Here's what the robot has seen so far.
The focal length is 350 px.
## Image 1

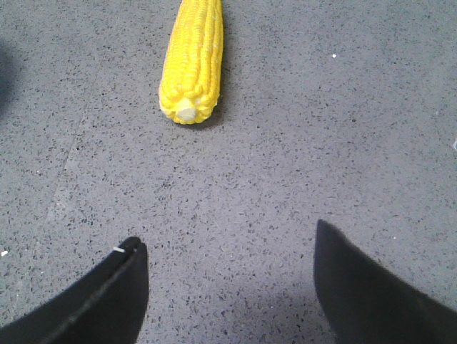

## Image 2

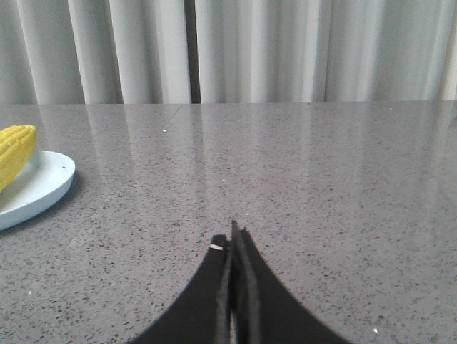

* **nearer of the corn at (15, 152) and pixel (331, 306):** pixel (331, 306)
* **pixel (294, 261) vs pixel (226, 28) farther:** pixel (226, 28)
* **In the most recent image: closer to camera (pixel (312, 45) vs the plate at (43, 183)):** plate at (43, 183)
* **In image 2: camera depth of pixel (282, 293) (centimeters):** 7.8
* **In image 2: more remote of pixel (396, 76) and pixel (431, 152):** pixel (396, 76)
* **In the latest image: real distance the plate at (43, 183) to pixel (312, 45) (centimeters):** 54.2
